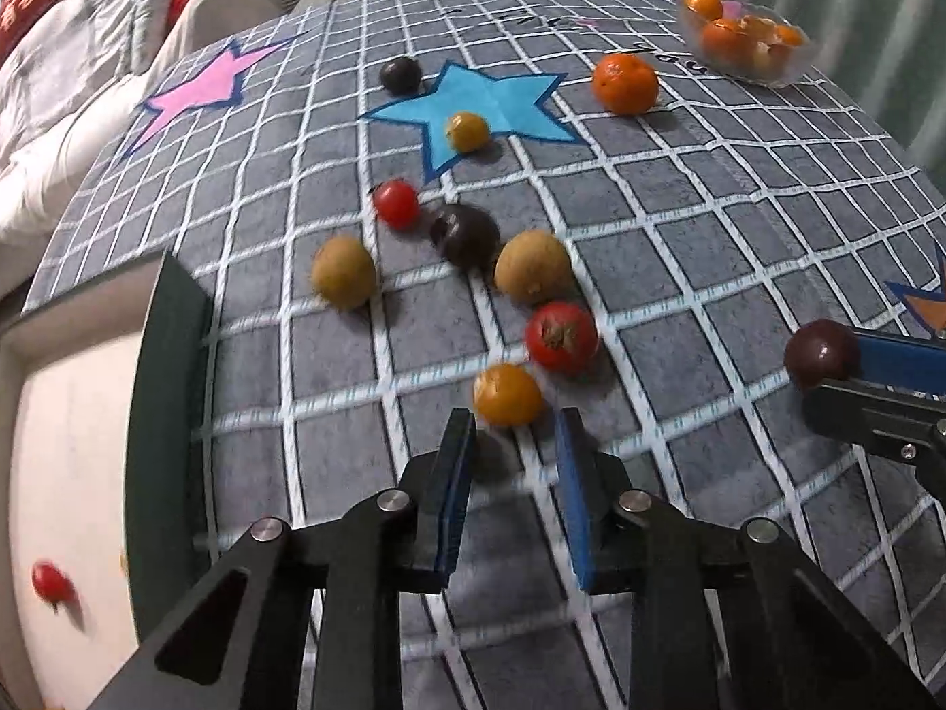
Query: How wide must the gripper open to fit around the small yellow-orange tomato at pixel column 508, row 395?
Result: Roughly 20 millimeters
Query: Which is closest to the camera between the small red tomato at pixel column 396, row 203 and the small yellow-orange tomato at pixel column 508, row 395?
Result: The small yellow-orange tomato
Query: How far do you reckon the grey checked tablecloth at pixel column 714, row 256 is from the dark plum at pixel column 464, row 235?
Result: Roughly 106 millimeters
